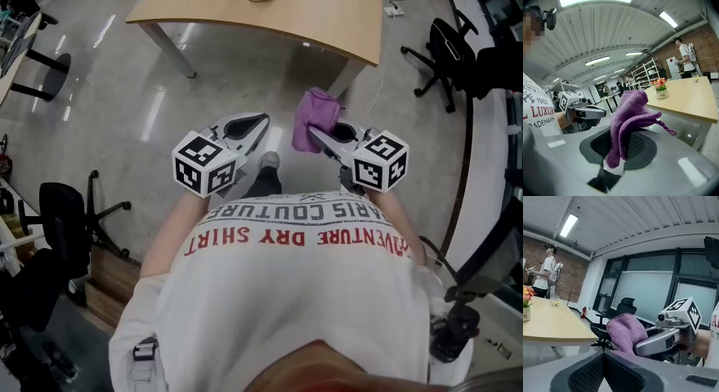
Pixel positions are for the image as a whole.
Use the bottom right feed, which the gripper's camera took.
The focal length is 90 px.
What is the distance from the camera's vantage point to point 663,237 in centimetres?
198.3

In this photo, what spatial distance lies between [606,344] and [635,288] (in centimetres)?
172.1

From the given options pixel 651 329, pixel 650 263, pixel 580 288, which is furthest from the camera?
pixel 580 288

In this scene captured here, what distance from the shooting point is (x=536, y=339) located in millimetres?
286

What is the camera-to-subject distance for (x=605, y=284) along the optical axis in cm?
378.4

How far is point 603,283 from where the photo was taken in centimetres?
385.7

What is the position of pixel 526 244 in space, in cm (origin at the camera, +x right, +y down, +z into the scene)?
(-359.0, -216.0, 238.7)

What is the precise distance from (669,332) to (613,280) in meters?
3.40

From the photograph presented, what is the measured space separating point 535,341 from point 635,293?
8.439 feet

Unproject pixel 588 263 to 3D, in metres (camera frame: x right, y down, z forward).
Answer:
(-1.596, -1.561, 4.443)

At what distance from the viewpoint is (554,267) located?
4.888 ft

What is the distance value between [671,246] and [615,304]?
227.8 centimetres

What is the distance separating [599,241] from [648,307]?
290.7cm

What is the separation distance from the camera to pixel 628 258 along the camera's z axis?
3340mm

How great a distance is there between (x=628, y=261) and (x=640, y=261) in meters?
0.54

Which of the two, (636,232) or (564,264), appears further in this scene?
(564,264)

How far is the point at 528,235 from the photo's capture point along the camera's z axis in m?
2.23

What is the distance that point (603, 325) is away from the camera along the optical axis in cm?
182.8

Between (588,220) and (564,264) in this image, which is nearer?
(588,220)

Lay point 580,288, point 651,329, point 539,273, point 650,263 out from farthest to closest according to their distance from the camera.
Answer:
point 580,288
point 650,263
point 539,273
point 651,329

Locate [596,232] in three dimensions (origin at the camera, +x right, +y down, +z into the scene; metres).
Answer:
(-0.733, -2.040, 2.769)

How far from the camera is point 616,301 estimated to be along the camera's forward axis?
311.5cm

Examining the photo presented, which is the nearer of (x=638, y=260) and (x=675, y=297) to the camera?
(x=675, y=297)
